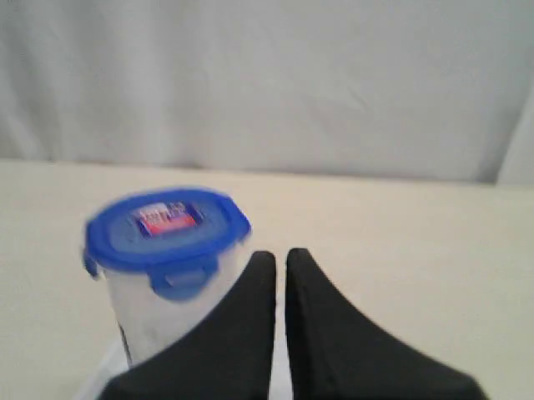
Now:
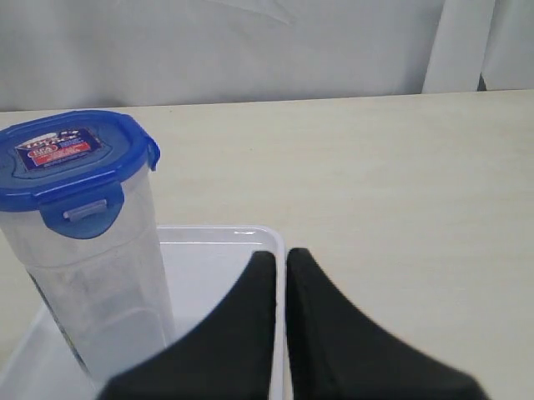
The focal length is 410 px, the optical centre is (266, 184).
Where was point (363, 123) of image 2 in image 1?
[432, 210]
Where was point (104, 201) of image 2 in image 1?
[202, 272]
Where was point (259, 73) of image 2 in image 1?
[331, 150]
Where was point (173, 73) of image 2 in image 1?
[250, 143]
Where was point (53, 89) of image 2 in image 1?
[144, 147]
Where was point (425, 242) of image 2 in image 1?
[496, 348]
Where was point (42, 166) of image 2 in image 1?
[155, 235]
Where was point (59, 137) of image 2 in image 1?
[169, 210]
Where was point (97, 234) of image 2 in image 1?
[191, 299]
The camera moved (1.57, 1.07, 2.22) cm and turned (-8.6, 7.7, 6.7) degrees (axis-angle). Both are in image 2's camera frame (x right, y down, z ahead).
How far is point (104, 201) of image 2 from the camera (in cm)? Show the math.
Same point in image 1: (202, 272)
Lens distortion: small
Corrected for the turn = (202, 272) rotated by (8.6, -7.7, -6.7) degrees = (153, 221)
Parallax in x = 153 − 104 = 49 px
Pixels from centre = 153 − 266 = -113 px
Depth = (focal length × move right − pixels from centre × move ahead) ÷ parallax = (410 × 1.57 − (-113) × 2.22) ÷ 49 = (643.7 − (-250.86)) ÷ 49 = 894.56 ÷ 49 = 18.3 cm
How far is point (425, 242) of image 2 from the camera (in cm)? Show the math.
Same point in image 1: (496, 348)
Lens distortion: small
Corrected for the turn = (496, 348) rotated by (8.6, -7.7, -6.7) degrees = (433, 251)
Parallax in y = 251 − 242 = 9 px, too small to triangulate
Depth ≈ 40.7 cm
